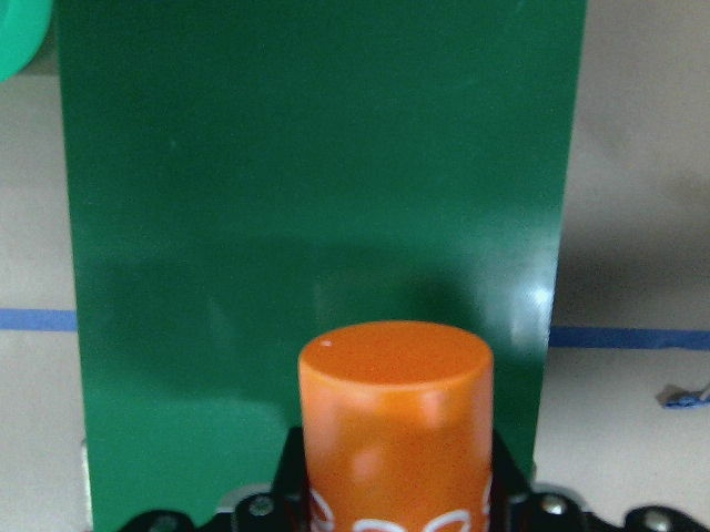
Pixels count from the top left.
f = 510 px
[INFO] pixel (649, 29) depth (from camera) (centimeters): 22
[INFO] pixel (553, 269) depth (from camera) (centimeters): 16
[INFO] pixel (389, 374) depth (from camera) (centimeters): 12
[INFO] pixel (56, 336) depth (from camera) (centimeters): 23
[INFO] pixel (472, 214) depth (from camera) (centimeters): 16
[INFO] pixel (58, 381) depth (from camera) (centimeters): 24
